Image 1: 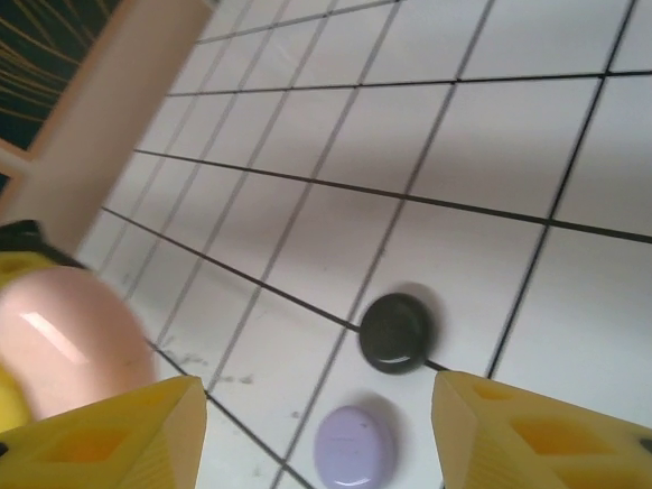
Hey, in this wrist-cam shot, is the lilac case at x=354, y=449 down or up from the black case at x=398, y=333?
down

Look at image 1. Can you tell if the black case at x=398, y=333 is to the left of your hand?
no

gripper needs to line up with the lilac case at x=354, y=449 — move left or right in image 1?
right

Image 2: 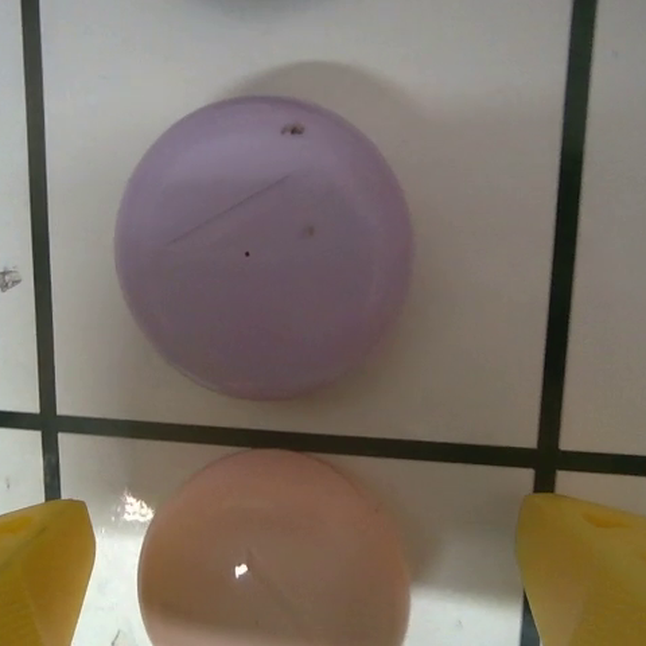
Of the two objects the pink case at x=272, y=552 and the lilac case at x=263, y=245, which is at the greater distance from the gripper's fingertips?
the lilac case

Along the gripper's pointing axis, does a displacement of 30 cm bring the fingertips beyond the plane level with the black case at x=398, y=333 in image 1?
yes

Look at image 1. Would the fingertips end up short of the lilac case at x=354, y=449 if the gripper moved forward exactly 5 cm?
yes

